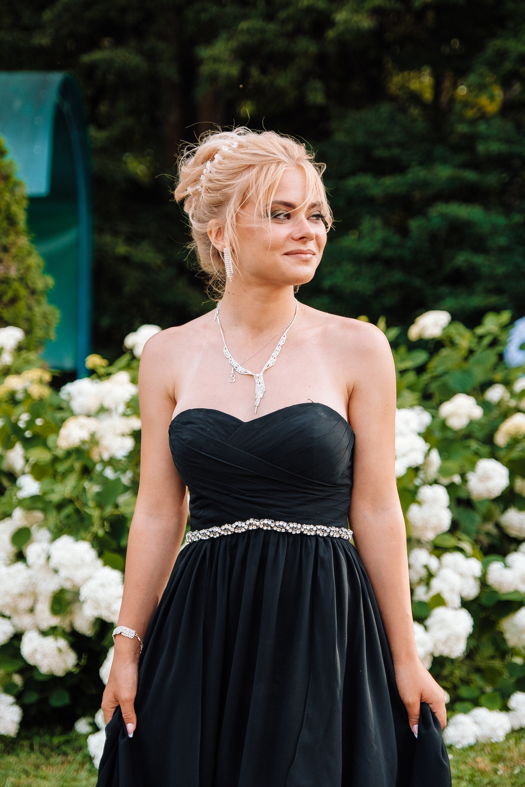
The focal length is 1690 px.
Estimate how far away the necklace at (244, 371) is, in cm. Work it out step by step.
Edge pixels: (298, 303), (254, 410)
True size ≈ 18.3 cm
Apparent size = sqrt((298 - 254)^2 + (410 - 303)^2) = 116 px
Depth = focal length * true size / apparent size = 1690 * 18.3 / 116 = 266.6 cm
